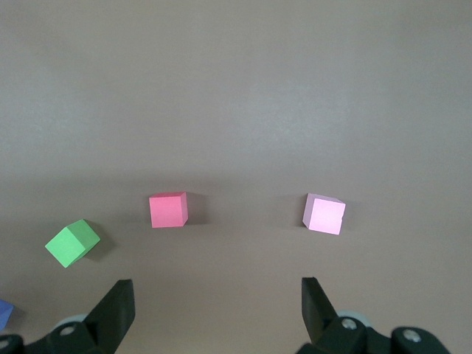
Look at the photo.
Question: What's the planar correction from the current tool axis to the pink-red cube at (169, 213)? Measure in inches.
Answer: left 4.5 in, down 2.0 in

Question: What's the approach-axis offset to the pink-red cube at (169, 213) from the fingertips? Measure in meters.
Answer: approximately 0.378 m

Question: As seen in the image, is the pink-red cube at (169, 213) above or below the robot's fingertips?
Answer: above

